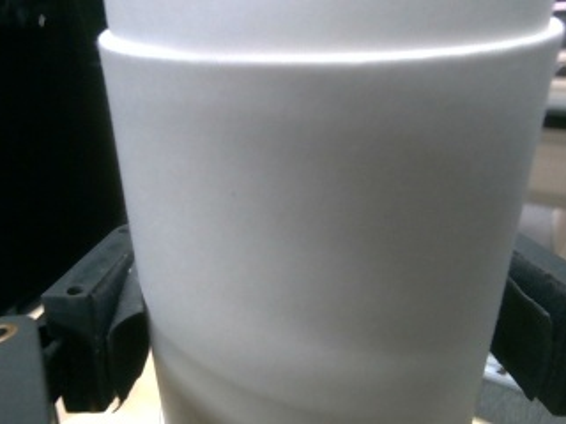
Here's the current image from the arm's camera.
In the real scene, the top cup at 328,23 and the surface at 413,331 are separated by 4 centimeters, point to point.
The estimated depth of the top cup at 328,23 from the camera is 4 centimeters.
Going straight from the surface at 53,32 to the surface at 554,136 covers 149 centimeters.
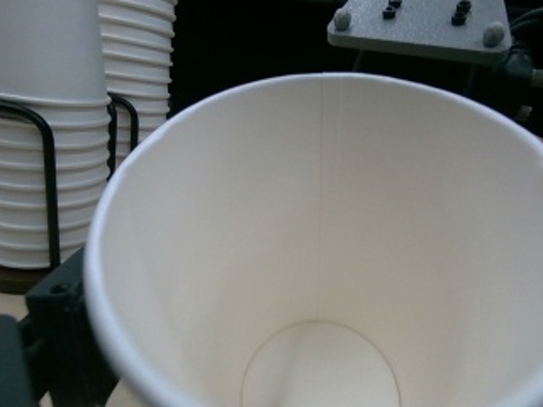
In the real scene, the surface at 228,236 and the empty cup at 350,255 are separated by 5 centimeters, point to point.
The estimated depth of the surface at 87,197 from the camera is 27 centimeters.
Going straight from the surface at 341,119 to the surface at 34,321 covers 9 centimeters.
